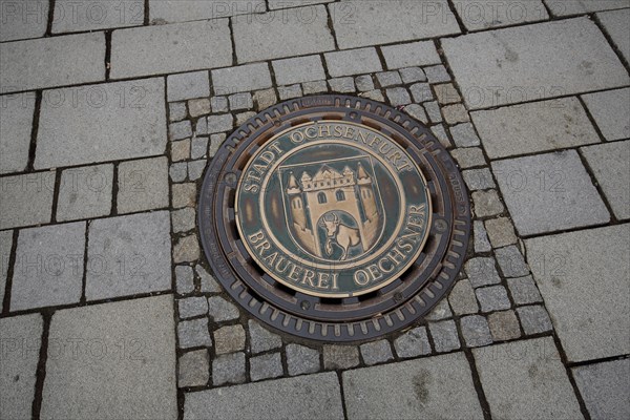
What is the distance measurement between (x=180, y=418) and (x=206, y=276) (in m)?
0.76

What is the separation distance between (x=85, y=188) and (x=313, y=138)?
1.52 metres

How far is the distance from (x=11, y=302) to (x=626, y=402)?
3432 mm

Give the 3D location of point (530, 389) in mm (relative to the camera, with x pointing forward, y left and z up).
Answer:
(2406, -1137, -943)

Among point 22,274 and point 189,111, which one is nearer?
point 22,274

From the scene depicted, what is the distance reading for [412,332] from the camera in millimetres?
2545

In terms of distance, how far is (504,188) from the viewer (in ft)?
9.73

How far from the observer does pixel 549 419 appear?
234 cm

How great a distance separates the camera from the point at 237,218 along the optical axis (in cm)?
279

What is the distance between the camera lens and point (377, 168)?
2926 millimetres

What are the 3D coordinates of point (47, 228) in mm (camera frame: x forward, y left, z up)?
(2850, 1667, -115)

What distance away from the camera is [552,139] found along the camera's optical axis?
3.14 metres

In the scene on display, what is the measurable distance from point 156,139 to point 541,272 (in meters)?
2.60

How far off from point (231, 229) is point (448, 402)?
5.09ft

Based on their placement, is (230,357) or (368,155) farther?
(368,155)

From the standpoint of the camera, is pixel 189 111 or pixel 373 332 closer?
pixel 373 332

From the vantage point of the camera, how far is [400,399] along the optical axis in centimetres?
239

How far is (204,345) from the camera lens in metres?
2.51

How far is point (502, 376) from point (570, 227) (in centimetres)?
107

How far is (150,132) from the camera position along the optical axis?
315 cm

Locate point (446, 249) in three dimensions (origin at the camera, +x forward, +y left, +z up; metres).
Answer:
(2.74, -0.79, -0.24)
